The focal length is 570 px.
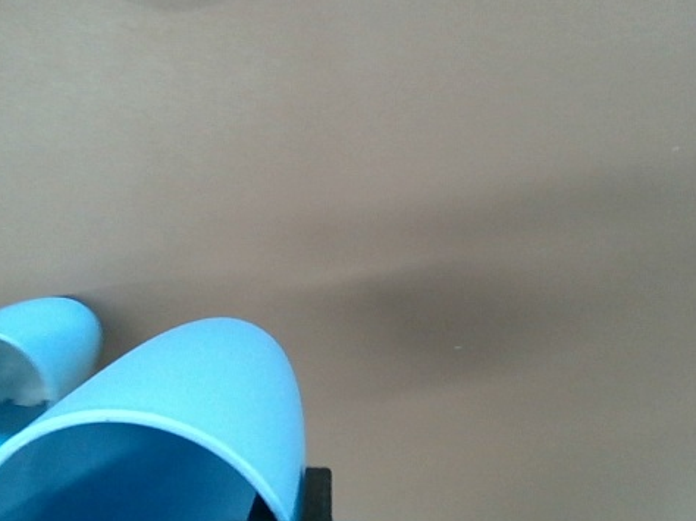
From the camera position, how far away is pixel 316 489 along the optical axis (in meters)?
0.140

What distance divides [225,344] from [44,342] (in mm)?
199

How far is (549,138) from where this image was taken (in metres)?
0.392

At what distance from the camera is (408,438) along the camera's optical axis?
437 mm

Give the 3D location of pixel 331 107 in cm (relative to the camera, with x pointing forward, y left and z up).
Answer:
(37.9, 1.1, 10.0)

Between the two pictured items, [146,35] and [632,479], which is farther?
[632,479]

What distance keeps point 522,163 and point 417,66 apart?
96 millimetres

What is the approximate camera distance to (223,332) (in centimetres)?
19.2

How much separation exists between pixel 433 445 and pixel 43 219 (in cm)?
33.0

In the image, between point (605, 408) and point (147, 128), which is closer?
point (147, 128)

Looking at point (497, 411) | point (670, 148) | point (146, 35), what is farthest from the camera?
point (497, 411)

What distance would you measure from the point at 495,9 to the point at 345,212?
0.160 m

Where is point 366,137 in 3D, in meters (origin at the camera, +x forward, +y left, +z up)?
(0.384, -0.012, 0.082)

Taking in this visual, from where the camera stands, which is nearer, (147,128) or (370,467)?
(147,128)

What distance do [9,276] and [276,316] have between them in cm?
18.9

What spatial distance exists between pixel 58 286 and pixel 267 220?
0.512 feet

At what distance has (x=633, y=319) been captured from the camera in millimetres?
425

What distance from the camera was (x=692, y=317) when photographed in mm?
427

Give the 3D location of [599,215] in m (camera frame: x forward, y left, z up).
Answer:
(0.406, -0.178, 0.032)

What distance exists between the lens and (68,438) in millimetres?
158

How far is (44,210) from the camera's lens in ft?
1.256

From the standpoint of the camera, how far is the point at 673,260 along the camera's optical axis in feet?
1.366

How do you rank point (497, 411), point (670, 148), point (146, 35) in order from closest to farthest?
point (146, 35), point (670, 148), point (497, 411)
